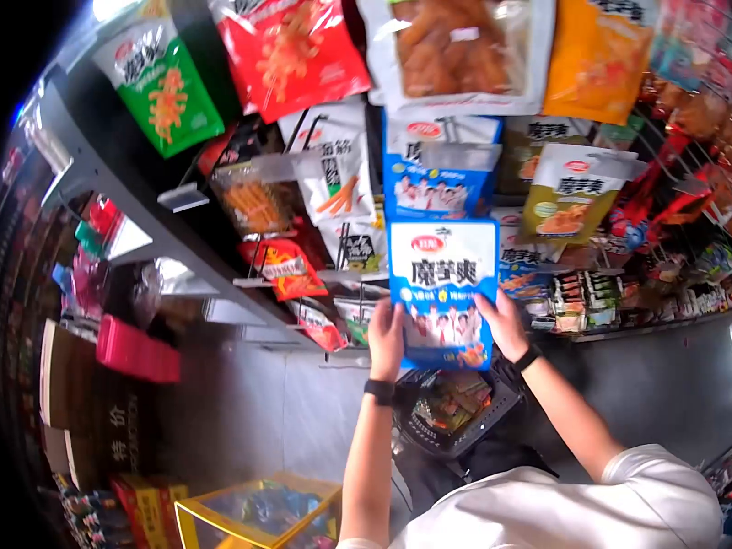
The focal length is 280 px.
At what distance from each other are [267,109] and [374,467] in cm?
49.8

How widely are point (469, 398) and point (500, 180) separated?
98.0 cm

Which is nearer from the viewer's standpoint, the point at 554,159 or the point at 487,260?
the point at 554,159

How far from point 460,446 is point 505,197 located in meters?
0.88

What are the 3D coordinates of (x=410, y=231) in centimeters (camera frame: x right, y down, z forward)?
(6.4, -6.4, 40.9)

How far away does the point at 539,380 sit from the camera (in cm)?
34.7

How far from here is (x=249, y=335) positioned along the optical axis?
58.91 inches

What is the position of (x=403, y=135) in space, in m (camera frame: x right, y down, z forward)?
(0.049, -0.209, 0.384)

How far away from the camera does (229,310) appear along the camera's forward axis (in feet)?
4.00

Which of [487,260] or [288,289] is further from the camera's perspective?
[288,289]

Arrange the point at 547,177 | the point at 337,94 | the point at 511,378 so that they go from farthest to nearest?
the point at 511,378
the point at 547,177
the point at 337,94

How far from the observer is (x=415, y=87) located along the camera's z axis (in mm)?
248

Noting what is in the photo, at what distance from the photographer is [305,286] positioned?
803mm

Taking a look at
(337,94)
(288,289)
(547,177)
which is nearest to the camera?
(337,94)

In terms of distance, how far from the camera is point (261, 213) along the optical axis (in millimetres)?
522

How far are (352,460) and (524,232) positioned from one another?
0.48m

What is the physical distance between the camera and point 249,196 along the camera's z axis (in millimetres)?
495

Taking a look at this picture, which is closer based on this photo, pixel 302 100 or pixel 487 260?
pixel 302 100

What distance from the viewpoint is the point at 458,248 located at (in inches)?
15.63

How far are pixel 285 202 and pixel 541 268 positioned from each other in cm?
63.1

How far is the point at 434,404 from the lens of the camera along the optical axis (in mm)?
1150

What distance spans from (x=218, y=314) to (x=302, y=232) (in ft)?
2.62

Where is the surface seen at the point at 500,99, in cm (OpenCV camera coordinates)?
(14.0, -20.2, 24.6)
